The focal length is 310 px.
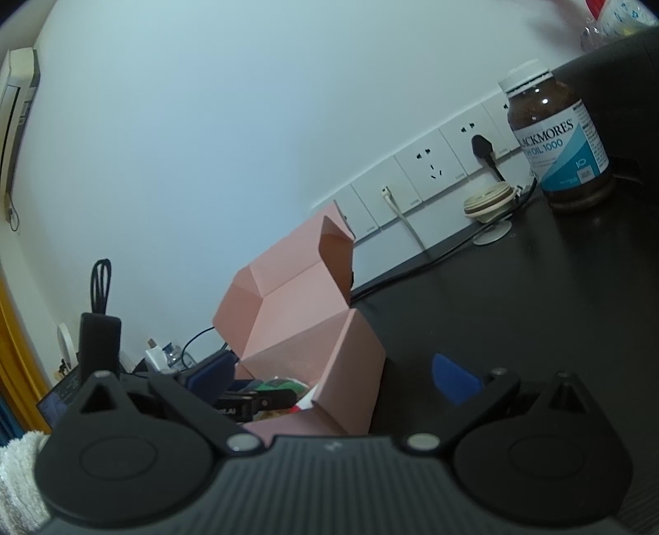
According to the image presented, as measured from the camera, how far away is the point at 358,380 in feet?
0.721

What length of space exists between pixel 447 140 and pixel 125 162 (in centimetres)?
72.4

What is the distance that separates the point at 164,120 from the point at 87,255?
576mm

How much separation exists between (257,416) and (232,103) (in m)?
0.527

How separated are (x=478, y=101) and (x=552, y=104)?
0.657 feet

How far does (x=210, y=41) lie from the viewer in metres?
0.434

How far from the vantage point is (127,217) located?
659 mm

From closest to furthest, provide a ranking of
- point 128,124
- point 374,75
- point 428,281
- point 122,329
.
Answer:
1. point 428,281
2. point 374,75
3. point 128,124
4. point 122,329

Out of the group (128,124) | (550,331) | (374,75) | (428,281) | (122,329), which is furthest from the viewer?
(122,329)

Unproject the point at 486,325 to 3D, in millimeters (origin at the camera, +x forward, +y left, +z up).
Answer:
(223, -126, -37)

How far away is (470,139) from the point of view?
39.8cm

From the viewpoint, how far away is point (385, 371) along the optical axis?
0.867 ft

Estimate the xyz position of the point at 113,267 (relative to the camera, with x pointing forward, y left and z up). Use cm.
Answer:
(74.6, 65.4, 3.8)

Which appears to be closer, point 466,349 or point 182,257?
point 466,349

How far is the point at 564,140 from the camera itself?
20.9 cm

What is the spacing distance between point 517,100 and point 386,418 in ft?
1.098

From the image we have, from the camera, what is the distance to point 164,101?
0.509 m

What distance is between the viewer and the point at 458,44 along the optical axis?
13.48 inches

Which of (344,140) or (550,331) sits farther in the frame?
(344,140)

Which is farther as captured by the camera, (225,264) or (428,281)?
(225,264)

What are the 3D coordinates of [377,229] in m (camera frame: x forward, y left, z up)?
(0.501, -0.078, 0.084)

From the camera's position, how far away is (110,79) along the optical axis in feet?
1.672

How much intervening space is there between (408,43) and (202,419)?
53.3 cm
